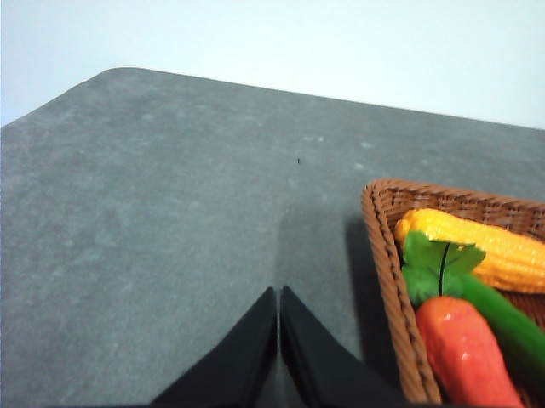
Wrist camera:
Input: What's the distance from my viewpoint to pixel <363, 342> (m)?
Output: 0.265 m
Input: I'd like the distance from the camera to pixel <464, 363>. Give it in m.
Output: 0.210 m
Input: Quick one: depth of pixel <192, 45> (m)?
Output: 0.693 m
